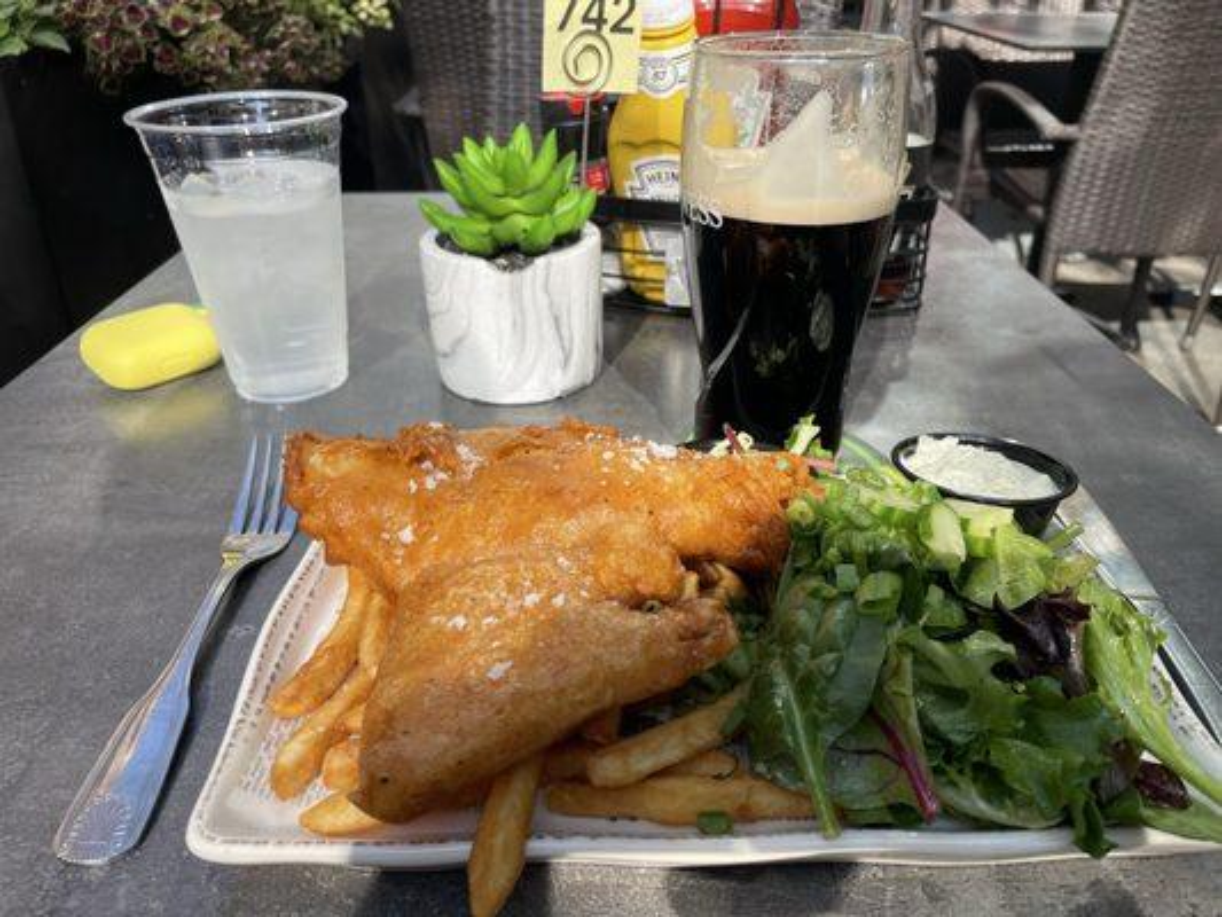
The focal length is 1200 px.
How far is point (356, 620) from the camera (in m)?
0.37
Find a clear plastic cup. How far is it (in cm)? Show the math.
Location: (260, 230)
Edge pixels: (223, 92), (303, 400)
Size in pixels = √((303 - 223)² + (400 - 92)²) = 318 px
Physical size ≈ 13.6 cm
Distance = focal length × physical size / size in pixels = 1200 × 13.6 / 318 = 51.3 cm
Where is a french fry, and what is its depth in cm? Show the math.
Location: (679, 801)
Edge pixels: (549, 801), (810, 803)
Size in pixels = √((810 - 549)² + (803 - 801)²) = 261 px
Physical size ≈ 6.8 cm
Distance = focal length × physical size / size in pixels = 1200 × 6.8 / 261 = 31.3 cm
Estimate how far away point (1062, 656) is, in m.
0.33
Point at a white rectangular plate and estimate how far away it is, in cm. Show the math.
Location: (553, 837)
Edge pixels: (223, 755), (1213, 847)
Size in pixels = √((1213 - 223)² + (847 - 755)²) = 994 px
Physical size ≈ 25.4 cm
Distance = focal length × physical size / size in pixels = 1200 × 25.4 / 994 = 30.7 cm
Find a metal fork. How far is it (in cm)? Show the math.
Location: (168, 698)
Edge pixels: (81, 863), (283, 445)
Size in pixels = √((283 - 81)² + (863 - 445)²) = 464 px
Physical size ≈ 13.3 cm
Distance = focal length × physical size / size in pixels = 1200 × 13.3 / 464 = 34.4 cm
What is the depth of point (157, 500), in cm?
48.1
